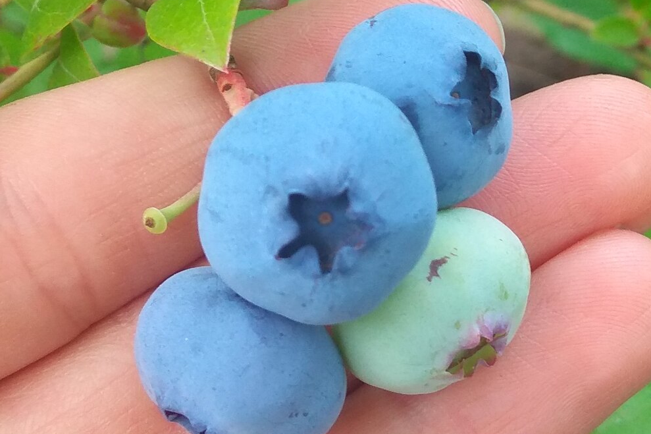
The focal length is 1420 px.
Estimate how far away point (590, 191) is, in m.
0.167
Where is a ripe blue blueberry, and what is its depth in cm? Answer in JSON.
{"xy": [316, 202], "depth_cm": 10.8}
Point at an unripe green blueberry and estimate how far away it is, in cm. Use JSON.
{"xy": [443, 308], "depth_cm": 12.0}
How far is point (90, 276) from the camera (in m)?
0.160
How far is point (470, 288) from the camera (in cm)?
12.1
